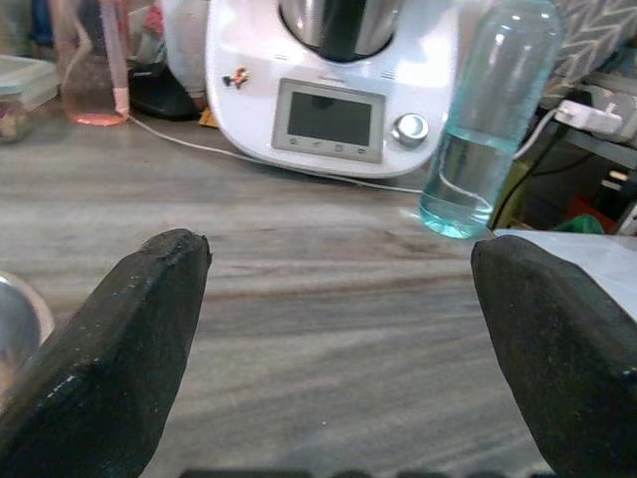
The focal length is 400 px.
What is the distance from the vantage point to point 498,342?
0.090 m

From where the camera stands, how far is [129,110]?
1.777 feet

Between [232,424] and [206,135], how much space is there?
412mm

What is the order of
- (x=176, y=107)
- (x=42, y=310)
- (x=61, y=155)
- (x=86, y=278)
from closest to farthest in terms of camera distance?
(x=42, y=310)
(x=86, y=278)
(x=61, y=155)
(x=176, y=107)

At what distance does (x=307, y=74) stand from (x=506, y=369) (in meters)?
0.427

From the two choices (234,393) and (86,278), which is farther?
(86,278)

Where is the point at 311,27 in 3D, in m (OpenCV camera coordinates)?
(-0.009, -0.234, 0.458)

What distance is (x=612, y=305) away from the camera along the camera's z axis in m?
0.066

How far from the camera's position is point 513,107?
1.116 ft

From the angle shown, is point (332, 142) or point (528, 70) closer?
point (528, 70)

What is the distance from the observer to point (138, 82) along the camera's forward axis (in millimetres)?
531

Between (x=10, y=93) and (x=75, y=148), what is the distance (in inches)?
2.73

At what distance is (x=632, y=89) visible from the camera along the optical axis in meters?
0.563

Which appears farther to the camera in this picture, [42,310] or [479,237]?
[479,237]

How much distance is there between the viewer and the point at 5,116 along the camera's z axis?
38.3cm

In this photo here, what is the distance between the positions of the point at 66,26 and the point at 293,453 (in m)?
0.506

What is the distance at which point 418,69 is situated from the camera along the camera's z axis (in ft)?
1.583

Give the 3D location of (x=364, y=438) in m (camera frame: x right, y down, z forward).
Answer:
(0.022, 0.099, 0.191)

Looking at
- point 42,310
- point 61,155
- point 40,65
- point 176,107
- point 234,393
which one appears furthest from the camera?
point 176,107

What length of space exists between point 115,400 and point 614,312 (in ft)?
0.259

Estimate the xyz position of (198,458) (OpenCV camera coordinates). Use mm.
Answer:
(-51, 97, 169)

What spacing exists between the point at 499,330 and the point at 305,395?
0.459ft

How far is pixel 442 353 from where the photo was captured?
24.9 centimetres
